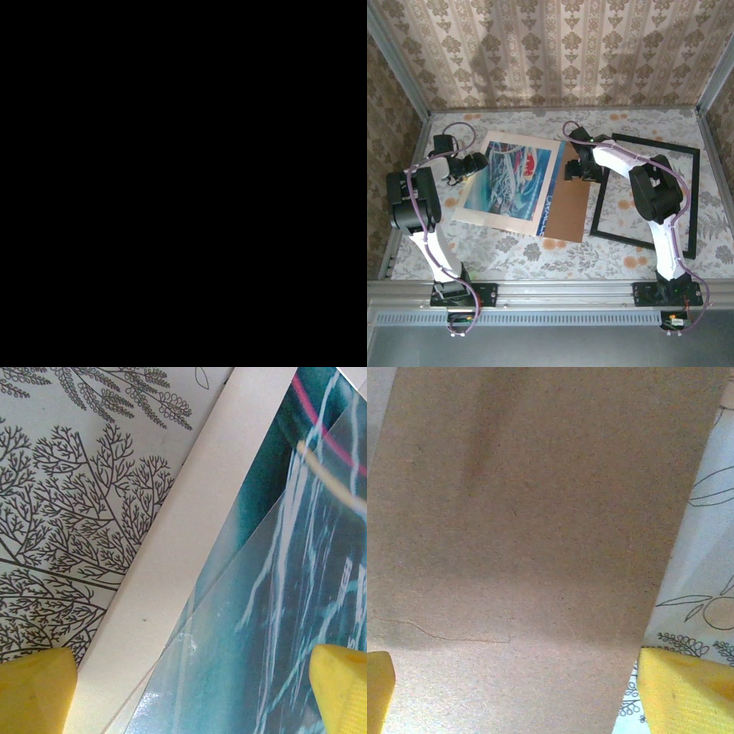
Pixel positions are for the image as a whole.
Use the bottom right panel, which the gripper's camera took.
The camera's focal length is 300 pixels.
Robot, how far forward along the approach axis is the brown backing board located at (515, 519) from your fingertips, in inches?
0.4 inches in the pointing direction.
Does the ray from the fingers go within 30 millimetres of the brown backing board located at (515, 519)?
No.
